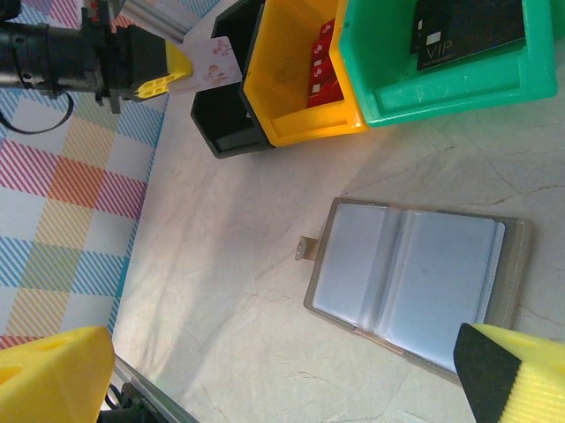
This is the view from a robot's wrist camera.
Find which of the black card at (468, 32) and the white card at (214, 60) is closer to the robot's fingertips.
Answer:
The black card
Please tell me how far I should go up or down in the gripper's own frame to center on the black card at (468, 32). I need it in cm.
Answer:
Up: 8.0 cm
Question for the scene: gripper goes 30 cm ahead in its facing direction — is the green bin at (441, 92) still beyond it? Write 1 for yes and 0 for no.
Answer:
0
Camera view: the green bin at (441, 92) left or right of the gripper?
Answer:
Right
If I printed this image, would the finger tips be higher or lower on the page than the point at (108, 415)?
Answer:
Higher
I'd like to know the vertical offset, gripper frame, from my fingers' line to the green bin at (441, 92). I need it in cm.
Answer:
Up: 4.3 cm
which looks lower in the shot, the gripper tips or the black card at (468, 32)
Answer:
The gripper tips
